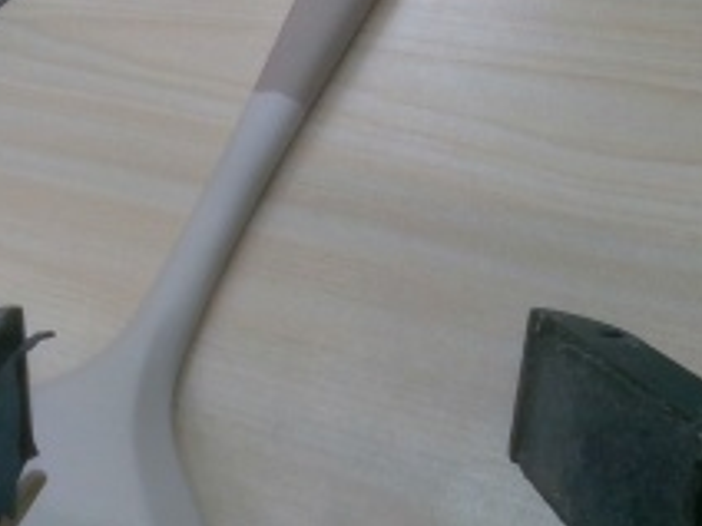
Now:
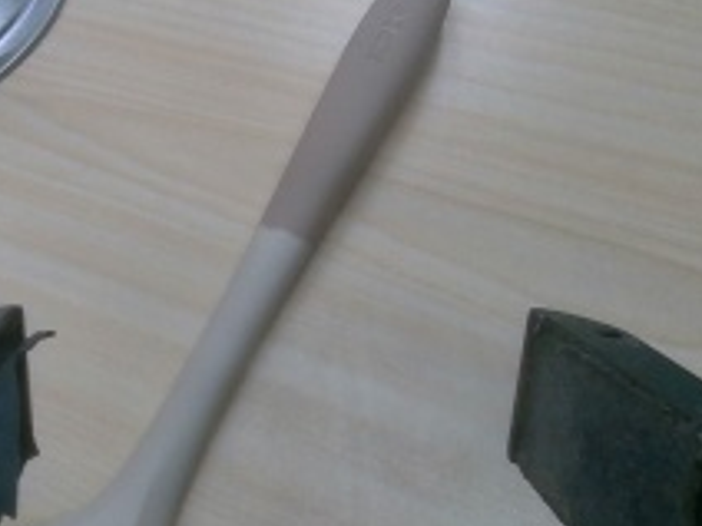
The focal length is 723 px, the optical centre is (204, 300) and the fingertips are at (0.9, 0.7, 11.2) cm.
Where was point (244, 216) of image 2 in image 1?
[234, 96]
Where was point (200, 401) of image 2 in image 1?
[200, 256]
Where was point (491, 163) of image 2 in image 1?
[481, 24]
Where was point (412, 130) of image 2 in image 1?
[399, 3]
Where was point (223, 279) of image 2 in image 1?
[218, 153]
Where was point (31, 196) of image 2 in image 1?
[31, 103]
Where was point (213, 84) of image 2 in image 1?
out of view
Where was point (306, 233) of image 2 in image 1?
[299, 96]
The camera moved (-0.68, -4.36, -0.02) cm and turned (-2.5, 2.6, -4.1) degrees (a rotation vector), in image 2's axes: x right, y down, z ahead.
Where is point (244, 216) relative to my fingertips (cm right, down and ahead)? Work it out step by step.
Same point in image 1: (234, 96)
Lens distortion: small
Without the rotation = (234, 96) rotated by (2.5, -2.6, 4.1) degrees = (217, 63)
Disparity in y = 63 − 216 = -153 px
Pixels from centre = 63 − 300 = -237 px
Depth = (focal length × move down − pixels from centre × move ahead) ÷ disparity = (723 × (-4.36) − (-237) × (-0.02)) ÷ (-153) = (-3152.28 − 4.74) ÷ (-153) = -3157.02 ÷ (-153) = 20.6 cm
Right of the camera = (x − centre x) × depth ÷ focal length = (244 − 204) × 20.6 ÷ 723 = 1.1 cm
Down from the camera = (y − centre y) × depth ÷ focal length = (216 − 300) × 20.6 ÷ 723 = -2.4 cm
From the fingertips = (right, down, depth) − fingertips = (1.1, -2.4, 20.6) − (0.9, 0.7, 11.2) = (0.2, -3.1, 9.4) cm
Between the fingers? no
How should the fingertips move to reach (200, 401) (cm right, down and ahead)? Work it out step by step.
Same point in image 1: (200, 256)
Lens distortion: small
Without the rotation = (200, 256) rotated by (2.5, -2.6, 4.1) degrees = (171, 223)
Disparity in y = 223 − 401 = -178 px
Pixels from centre = 223 − 300 = -77 px
Depth = (focal length × move down − pixels from centre × move ahead) ÷ disparity = (723 × (-4.36) − (-77) × (-0.02)) ÷ (-178) = (-3152.28 − 1.54) ÷ (-178) = -3153.82 ÷ (-178) = 17.7 cm
Right of the camera = (x − centre x) × depth ÷ focal length = (200 − 204) × 17.7 ÷ 723 = -0.1 cm
Down from the camera = (y − centre y) × depth ÷ focal length = (401 − 300) × 17.7 ÷ 723 = 2.5 cm
From the fingertips = (right, down, depth) − fingertips = (-0.1, 2.5, 17.7) − (0.9, 0.7, 11.2) = (-1.0, 1.8, 6.5) cm
Between the fingers? no
